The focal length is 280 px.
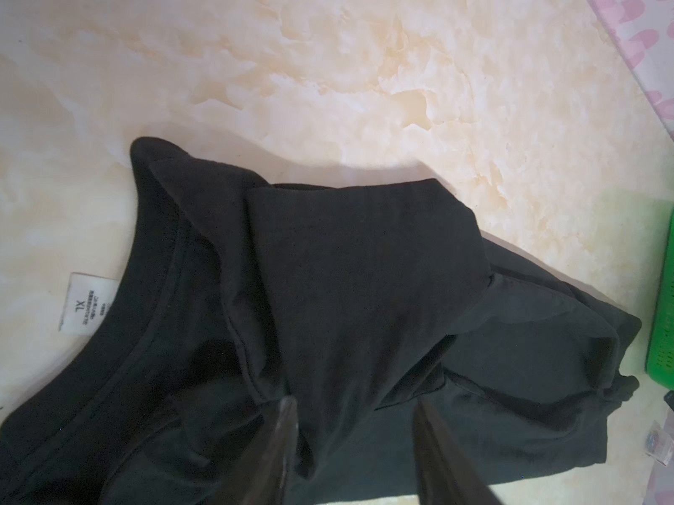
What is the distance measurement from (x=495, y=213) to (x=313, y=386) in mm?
236

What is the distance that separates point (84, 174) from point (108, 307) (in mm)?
67

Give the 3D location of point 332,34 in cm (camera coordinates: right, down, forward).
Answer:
(-0.2, -13.9, 19.4)

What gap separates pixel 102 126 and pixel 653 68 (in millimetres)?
643

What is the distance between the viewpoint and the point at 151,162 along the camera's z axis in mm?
156

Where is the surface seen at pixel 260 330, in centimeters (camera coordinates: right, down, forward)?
(-4.4, 4.3, 17.0)

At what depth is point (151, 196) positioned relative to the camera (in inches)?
6.41

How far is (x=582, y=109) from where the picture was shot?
319mm

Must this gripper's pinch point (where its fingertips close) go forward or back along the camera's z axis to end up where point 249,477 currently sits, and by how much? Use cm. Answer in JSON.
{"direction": "back", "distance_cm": 3.0}

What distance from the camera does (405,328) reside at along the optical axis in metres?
0.199

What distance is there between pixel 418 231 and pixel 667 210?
1.830 feet

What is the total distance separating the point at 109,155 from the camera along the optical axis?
0.511 ft

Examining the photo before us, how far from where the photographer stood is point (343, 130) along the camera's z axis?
20.4cm

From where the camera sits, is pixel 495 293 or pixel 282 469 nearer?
pixel 282 469

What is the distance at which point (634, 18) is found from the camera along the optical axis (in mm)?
331

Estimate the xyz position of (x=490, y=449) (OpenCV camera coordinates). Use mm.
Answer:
(173, 207, 307)

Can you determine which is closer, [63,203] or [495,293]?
[63,203]

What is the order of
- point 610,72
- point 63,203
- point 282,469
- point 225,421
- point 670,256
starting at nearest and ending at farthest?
1. point 282,469
2. point 63,203
3. point 225,421
4. point 610,72
5. point 670,256

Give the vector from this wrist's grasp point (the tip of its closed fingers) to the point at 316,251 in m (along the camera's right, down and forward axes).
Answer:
(-0.017, -0.051, 0.088)

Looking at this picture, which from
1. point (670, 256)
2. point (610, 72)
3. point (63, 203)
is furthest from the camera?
point (670, 256)

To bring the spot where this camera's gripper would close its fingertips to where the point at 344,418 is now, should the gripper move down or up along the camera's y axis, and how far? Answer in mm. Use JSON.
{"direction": "down", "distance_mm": 45}

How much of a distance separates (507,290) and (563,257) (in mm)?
152

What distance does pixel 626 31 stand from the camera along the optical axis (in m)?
0.347

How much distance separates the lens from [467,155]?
255mm

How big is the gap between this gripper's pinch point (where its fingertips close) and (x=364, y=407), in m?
0.097

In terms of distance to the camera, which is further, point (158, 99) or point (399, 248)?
point (399, 248)

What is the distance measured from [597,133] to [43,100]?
51.3 cm
